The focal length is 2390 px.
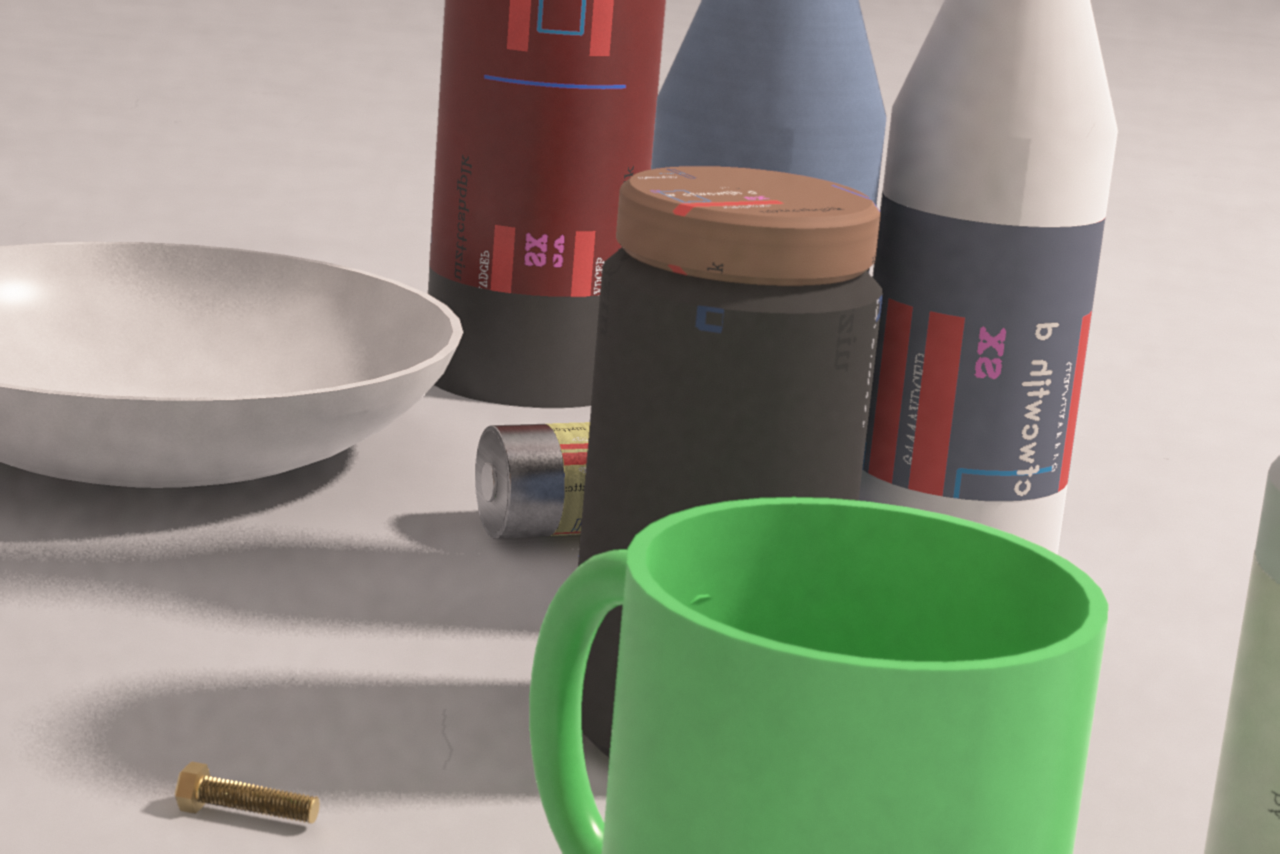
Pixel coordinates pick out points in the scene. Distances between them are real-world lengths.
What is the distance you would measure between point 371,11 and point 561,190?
3.420 feet

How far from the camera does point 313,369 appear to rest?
2.625ft

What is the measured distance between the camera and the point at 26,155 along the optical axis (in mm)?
1174

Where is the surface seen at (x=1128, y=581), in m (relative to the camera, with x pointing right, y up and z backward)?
(0.144, -0.046, -0.706)

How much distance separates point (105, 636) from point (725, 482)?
178mm

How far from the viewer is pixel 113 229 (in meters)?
1.035

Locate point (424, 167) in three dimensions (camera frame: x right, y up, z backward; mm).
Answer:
(-111, 134, -1230)

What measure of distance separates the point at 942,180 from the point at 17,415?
0.259m

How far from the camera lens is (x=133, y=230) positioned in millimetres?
1037

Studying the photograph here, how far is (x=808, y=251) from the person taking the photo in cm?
51.0

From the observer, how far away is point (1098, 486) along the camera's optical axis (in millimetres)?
794

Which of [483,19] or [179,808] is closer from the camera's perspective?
[179,808]

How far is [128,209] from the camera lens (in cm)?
107.6

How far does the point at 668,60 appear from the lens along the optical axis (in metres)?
1.686

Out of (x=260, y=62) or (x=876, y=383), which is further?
(x=260, y=62)

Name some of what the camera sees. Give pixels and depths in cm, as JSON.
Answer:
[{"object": "bolt", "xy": [240, 796], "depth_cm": 50.8}]

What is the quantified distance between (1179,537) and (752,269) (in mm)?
290
